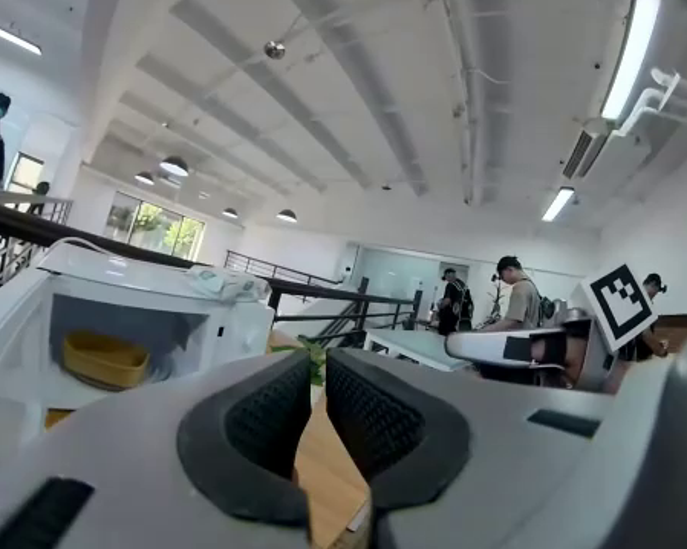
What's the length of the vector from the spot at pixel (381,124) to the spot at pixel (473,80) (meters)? About 1.56 metres.
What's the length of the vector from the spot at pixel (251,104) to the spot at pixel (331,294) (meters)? About 3.60 metres.
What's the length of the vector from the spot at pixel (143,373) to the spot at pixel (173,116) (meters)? About 5.32 metres.
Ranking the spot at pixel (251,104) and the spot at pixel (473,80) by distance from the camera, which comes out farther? That's the spot at pixel (251,104).
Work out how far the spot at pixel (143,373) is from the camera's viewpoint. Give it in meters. Somewhere near 0.36 metres.
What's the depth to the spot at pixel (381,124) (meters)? About 3.09 metres.
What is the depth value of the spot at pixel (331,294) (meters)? 1.81 metres or so.
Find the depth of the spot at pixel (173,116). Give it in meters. I'd say 3.23 metres.
